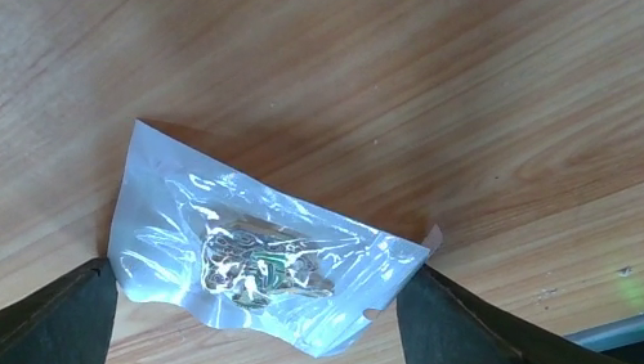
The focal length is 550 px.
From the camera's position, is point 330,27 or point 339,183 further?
point 339,183

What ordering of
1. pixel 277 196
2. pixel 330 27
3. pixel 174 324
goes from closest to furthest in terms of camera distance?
pixel 330 27 < pixel 277 196 < pixel 174 324

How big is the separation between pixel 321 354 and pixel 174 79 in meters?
0.102

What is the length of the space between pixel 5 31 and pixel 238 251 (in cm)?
7.0

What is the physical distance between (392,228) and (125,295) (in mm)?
77

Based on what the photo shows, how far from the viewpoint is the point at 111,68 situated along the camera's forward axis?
104 mm

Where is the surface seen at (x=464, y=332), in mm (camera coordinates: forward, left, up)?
(104, -26, -28)

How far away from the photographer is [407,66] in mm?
109

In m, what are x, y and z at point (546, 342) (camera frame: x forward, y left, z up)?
(0.091, -0.035, -0.026)

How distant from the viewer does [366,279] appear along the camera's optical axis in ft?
0.482

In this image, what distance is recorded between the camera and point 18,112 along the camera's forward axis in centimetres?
10.9

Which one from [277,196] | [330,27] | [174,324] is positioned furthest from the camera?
[174,324]

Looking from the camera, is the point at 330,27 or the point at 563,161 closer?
the point at 330,27

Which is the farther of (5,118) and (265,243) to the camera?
(265,243)

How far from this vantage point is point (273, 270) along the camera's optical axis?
0.140 m

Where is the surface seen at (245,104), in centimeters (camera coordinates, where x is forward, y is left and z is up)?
(11.2, 1.6, 1.6)

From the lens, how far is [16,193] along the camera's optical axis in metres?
0.124

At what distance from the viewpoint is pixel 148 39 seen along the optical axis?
10.1 cm

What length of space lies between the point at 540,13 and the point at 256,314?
99mm

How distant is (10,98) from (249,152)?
0.050 metres

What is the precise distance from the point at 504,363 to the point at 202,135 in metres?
0.072

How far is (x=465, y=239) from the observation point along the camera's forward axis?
145 mm

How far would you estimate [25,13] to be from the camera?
3.75 inches
